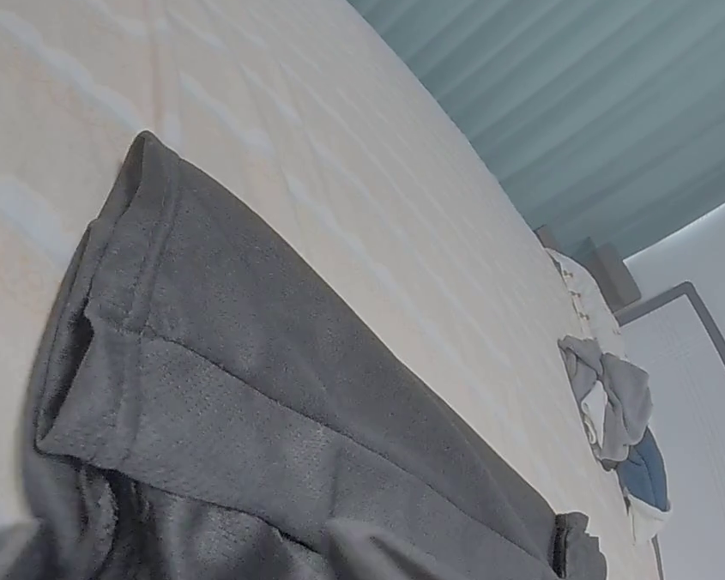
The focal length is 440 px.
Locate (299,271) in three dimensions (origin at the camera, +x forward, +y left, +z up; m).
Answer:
(0.167, 0.023, 0.007)

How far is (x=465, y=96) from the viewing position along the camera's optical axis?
161.6 cm

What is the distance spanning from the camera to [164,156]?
5.44 inches

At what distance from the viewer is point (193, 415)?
0.10 m

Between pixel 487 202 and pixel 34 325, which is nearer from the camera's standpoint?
pixel 34 325

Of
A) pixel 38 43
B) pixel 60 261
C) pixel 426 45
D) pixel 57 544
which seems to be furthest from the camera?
pixel 426 45

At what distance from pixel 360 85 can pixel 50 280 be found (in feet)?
1.73

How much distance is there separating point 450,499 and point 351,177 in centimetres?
22.6

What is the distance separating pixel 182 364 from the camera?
0.11 metres

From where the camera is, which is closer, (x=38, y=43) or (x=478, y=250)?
(x=38, y=43)

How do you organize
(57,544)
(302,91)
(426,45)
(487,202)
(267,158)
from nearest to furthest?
(57,544) → (267,158) → (302,91) → (487,202) → (426,45)

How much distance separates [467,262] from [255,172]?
333mm

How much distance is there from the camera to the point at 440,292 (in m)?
0.38

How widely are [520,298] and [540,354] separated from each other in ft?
0.30

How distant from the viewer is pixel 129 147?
0.493ft

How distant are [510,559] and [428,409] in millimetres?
115

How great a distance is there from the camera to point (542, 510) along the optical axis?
33.8 cm

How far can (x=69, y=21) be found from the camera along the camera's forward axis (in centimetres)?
15.6

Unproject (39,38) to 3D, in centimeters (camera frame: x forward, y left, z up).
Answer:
(13.4, 12.1, 10.9)

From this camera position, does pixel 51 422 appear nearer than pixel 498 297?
Yes

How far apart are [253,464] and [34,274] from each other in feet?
0.26

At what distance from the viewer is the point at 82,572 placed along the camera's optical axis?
0.243ft

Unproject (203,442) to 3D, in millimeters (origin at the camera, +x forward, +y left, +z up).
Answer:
(103, 38, -39)
